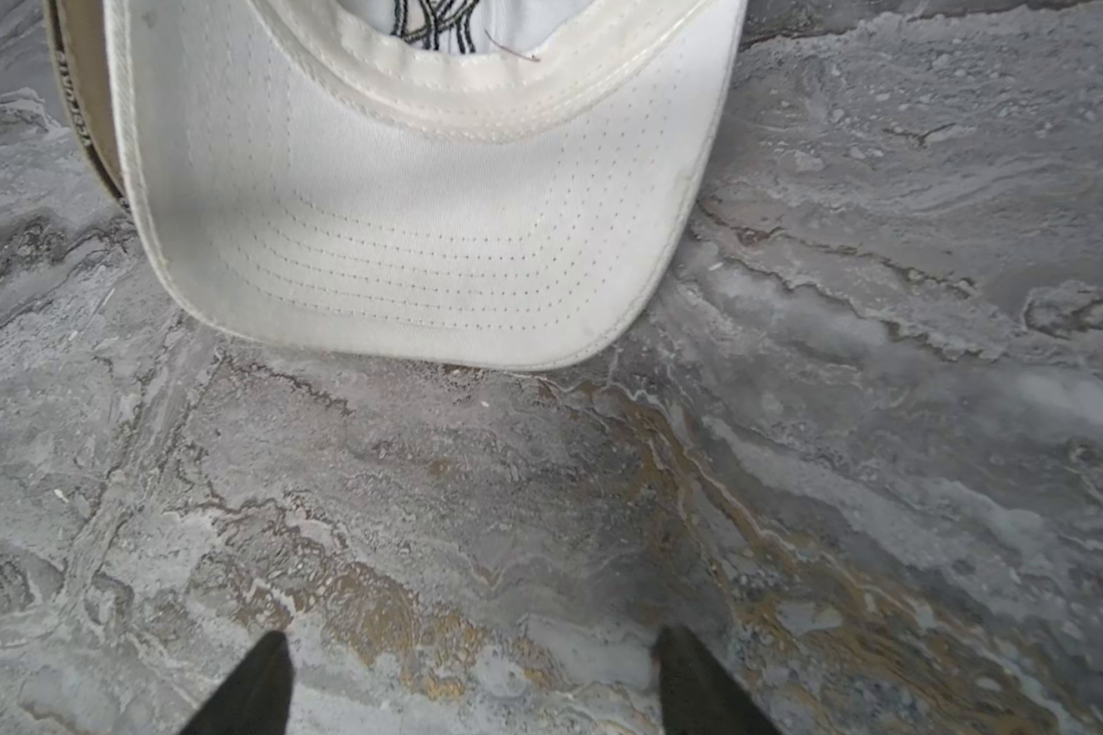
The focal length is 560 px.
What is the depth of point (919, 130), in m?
0.202
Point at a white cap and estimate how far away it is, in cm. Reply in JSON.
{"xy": [418, 51], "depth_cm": 19.1}
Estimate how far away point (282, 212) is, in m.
0.178
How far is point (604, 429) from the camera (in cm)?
19.8
